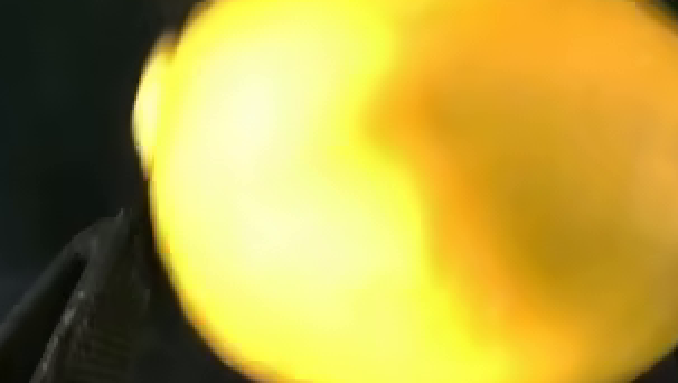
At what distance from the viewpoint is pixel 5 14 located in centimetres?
10.4

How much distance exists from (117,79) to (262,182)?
4.6 cm

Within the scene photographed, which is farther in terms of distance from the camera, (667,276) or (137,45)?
(137,45)

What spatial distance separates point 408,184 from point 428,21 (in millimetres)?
17

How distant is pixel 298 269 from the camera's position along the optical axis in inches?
2.85

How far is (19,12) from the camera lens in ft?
0.343

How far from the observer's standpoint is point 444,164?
0.230 ft

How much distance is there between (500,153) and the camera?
0.071 m

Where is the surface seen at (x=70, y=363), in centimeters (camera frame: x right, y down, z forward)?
(-3.3, 2.1, 8.6)

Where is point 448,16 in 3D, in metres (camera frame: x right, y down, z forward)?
(0.011, -0.018, 0.075)

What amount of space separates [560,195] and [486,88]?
13mm

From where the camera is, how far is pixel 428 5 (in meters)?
0.076

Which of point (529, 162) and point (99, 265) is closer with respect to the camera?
point (529, 162)

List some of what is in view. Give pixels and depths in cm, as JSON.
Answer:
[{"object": "lemon", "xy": [444, 173], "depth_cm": 7.0}]

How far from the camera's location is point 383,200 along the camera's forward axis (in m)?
0.070

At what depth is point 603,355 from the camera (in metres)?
0.076

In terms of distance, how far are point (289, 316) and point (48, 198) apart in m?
0.055
